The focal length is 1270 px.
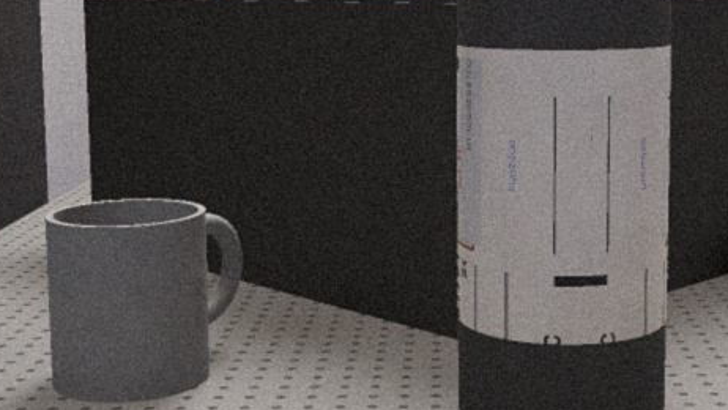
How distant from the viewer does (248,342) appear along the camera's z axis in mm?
655

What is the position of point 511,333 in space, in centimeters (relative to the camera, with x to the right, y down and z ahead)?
(5.8, 5.1, 50.6)

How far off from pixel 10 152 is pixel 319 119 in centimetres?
128.8

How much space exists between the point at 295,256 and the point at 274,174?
4.9 centimetres

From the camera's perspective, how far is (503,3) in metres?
0.485

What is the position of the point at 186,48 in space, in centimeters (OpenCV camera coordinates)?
(-11.0, -9.8, 80.1)

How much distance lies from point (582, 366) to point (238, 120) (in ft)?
1.094

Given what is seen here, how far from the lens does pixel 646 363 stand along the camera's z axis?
0.512 m

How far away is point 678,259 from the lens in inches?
29.13

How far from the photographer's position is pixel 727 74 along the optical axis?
2.469ft

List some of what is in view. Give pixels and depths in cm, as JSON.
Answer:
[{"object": "mug", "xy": [134, 297], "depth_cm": 56.1}]

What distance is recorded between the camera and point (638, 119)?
1.607ft

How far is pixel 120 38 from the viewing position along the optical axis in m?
0.858

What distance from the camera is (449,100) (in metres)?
0.633
